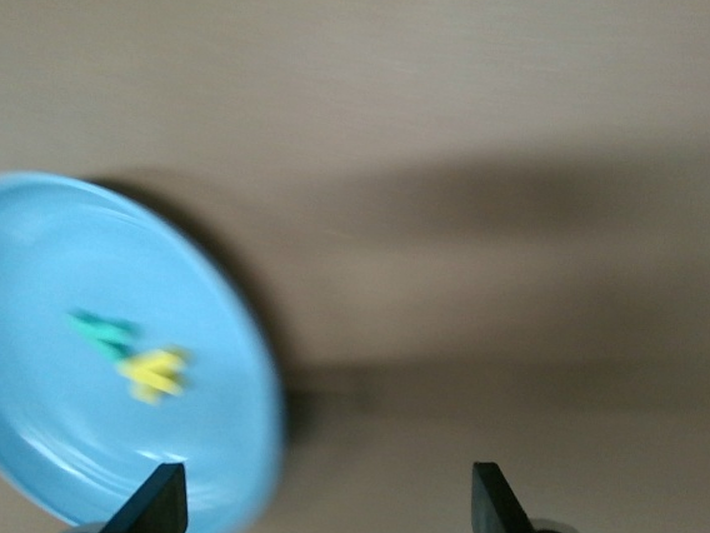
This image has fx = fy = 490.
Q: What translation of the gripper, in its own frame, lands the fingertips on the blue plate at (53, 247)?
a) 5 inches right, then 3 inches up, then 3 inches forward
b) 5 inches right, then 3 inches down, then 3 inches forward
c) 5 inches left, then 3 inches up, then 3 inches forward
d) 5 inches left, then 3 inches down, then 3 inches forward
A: c
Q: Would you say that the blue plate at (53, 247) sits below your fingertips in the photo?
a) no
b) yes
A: a
